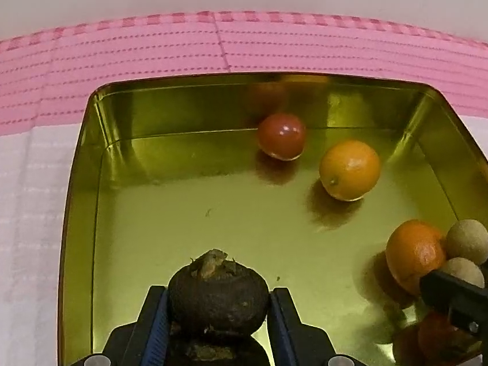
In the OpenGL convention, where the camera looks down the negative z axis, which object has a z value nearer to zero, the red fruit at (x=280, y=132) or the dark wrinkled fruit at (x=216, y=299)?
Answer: the dark wrinkled fruit
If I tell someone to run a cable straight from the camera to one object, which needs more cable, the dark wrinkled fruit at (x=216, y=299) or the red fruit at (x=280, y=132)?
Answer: the red fruit
